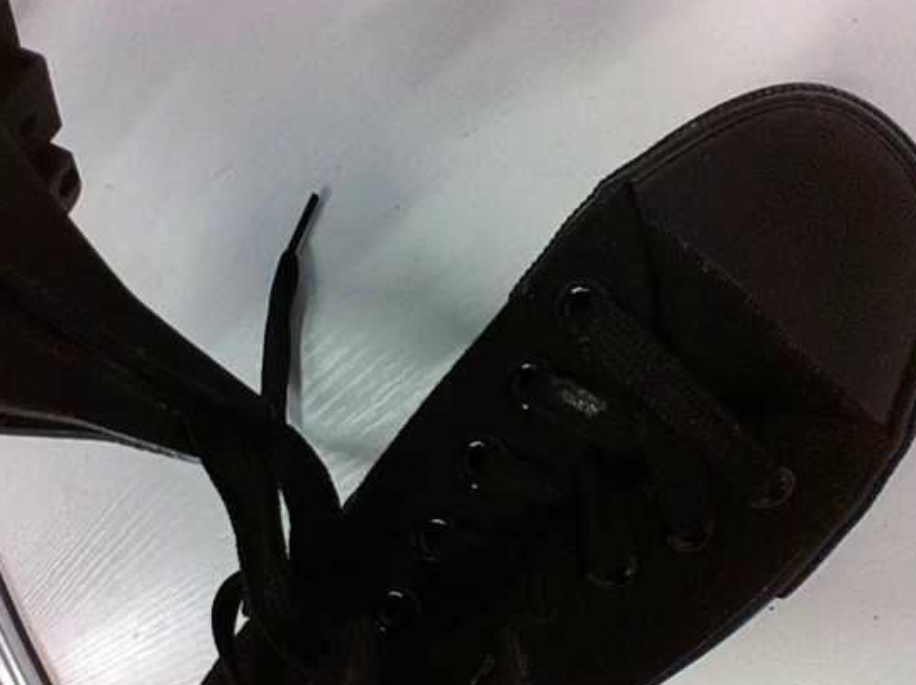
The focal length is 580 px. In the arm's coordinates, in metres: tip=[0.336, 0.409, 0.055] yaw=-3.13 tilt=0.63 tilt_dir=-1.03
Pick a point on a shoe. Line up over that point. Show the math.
Shoe: pixel (684, 403)
Going straight down, the gripper lands at: (462, 627)
Error right in the picture ≈ 0.037 m
Error up in the picture ≈ 0.041 m
Picture right, in the arm's axes = (cos(yaw), sin(yaw)) = (cos(-3.13), sin(-3.13)) = (-1.000, -0.012)
Picture up, in the arm's axes = (-sin(yaw), cos(yaw)) = (0.012, -1.000)
Move = error right × picture right + error up × picture up = 0.037 × (-1.000, -0.012) + 0.041 × (0.012, -1.000) = (-0.037, -0.041) m
Target = tip + move = (0.336, 0.409) + (-0.037, -0.041) = (0.299, 0.368) m
Length of the move = √((-0.037)² + (-0.041)²) = 0.055 m
Already lined up (within 0.02 m)? 0.055 ≥ 0.02, so no
